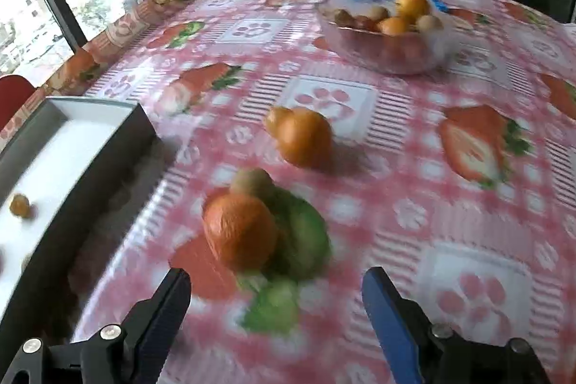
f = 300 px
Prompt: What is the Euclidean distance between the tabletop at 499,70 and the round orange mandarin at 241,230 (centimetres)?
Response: 28.3 centimetres or so.

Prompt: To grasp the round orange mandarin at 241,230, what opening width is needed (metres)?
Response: That'd be about 0.039 metres.

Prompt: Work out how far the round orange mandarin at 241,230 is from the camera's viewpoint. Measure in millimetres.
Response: 132 millimetres.

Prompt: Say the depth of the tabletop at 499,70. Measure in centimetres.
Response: Approximately 20.8 centimetres.

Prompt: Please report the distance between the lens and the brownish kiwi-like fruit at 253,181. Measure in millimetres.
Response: Approximately 162 millimetres.

